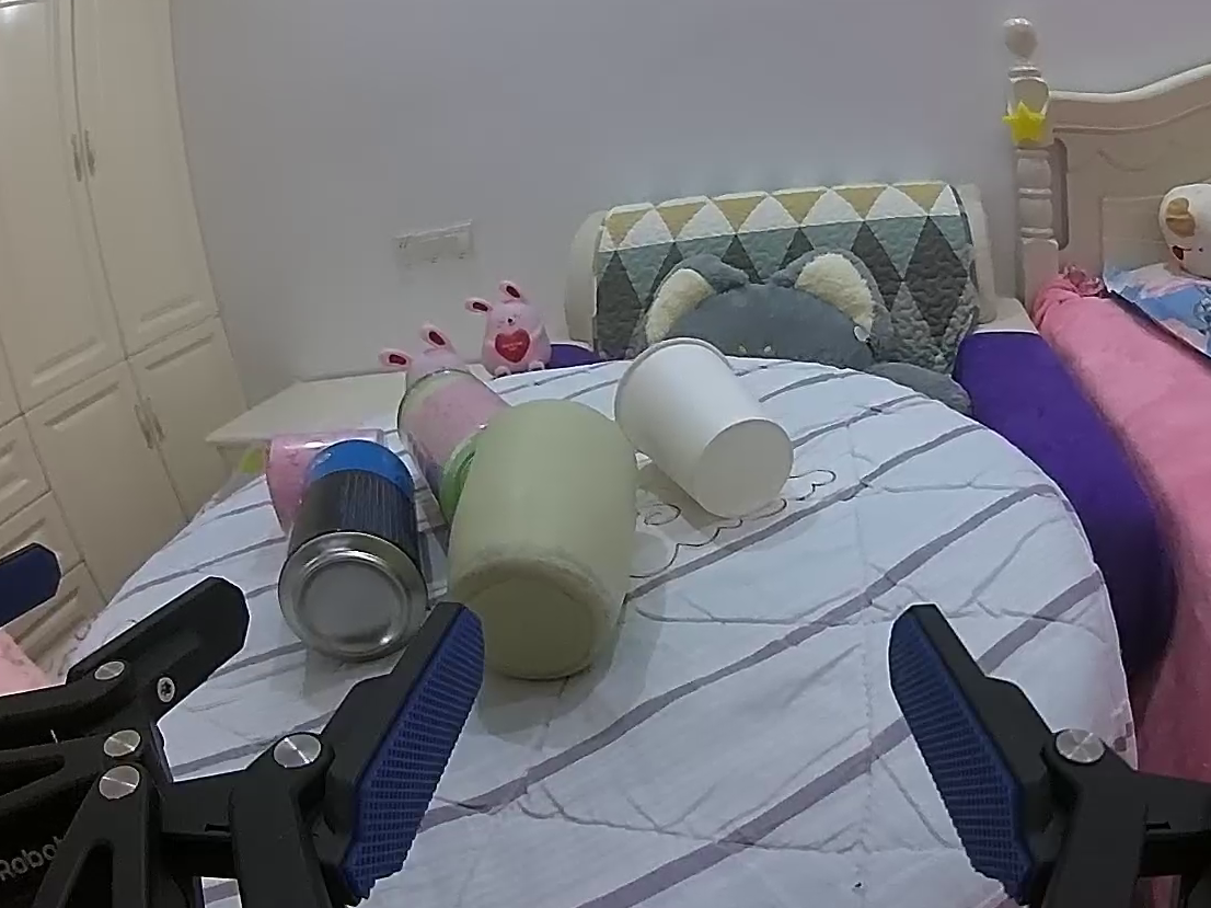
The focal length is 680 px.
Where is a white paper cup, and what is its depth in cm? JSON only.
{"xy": [703, 426], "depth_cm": 30.6}
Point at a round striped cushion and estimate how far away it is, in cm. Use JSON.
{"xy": [751, 786], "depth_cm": 17.6}
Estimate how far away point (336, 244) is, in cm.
152.6
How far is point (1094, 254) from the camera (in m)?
1.04
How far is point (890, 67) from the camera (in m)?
1.04
